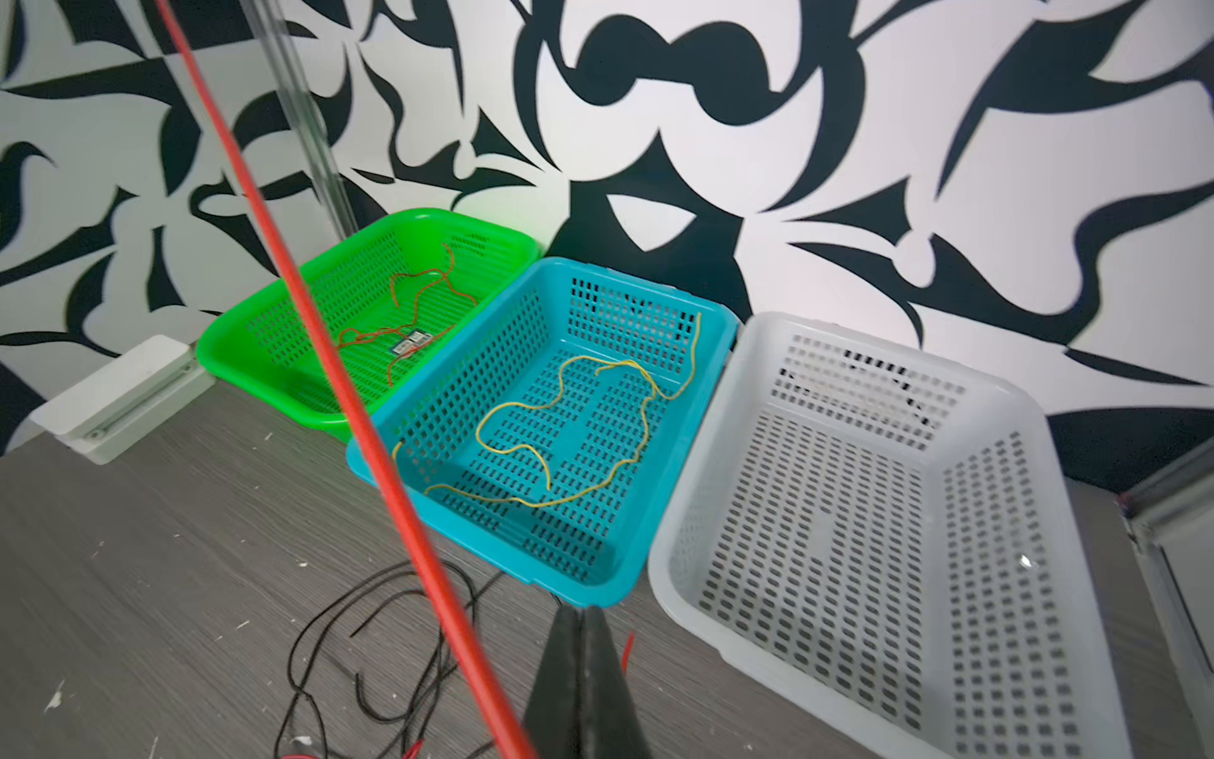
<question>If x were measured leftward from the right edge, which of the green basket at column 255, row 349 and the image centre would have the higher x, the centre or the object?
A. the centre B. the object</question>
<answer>B. the object</answer>
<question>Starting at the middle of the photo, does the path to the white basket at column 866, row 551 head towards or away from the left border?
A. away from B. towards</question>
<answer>A. away from</answer>
